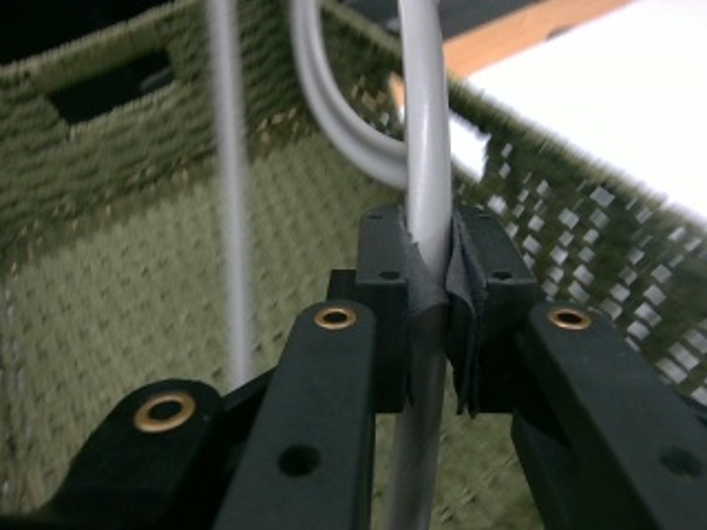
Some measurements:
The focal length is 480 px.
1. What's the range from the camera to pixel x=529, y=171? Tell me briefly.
From the viewpoint of this photo, pixel x=529, y=171 is 0.181m away.
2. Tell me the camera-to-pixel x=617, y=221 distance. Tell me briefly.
Pixel x=617, y=221 has a depth from the camera of 0.153m.
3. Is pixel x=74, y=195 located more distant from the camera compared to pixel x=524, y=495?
Yes.
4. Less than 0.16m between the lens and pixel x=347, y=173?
No.
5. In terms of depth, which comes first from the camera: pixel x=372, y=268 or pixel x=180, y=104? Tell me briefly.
The nearer to the camera, of pixel x=372, y=268 and pixel x=180, y=104, is pixel x=372, y=268.
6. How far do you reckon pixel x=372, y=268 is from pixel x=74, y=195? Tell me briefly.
The actual distance between pixel x=372, y=268 and pixel x=74, y=195 is close to 0.337m.
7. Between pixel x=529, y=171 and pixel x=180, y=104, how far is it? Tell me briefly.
Pixel x=180, y=104 and pixel x=529, y=171 sit about 0.272m from each other.
